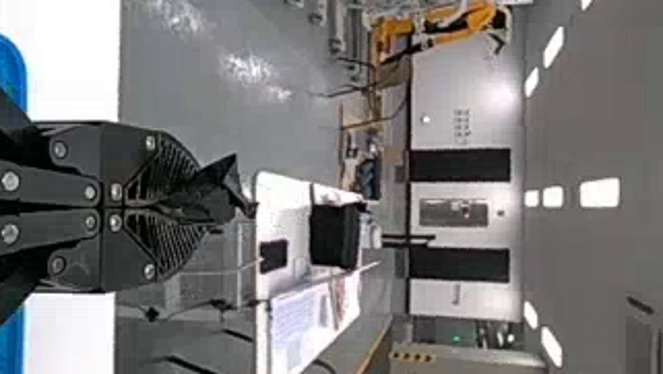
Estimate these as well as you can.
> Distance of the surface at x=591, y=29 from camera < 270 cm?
no
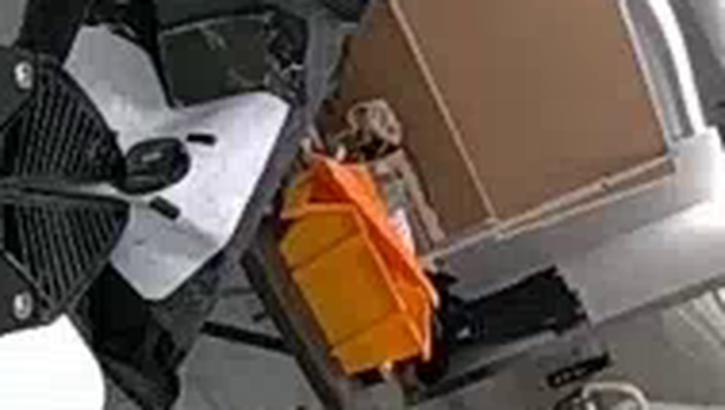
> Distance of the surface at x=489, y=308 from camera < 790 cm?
yes
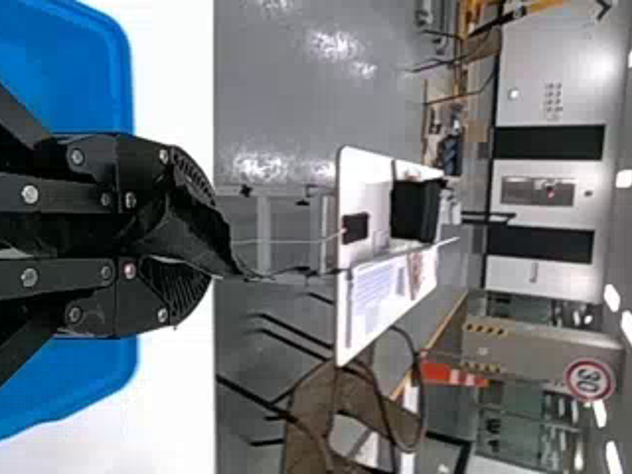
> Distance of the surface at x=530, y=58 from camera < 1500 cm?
yes
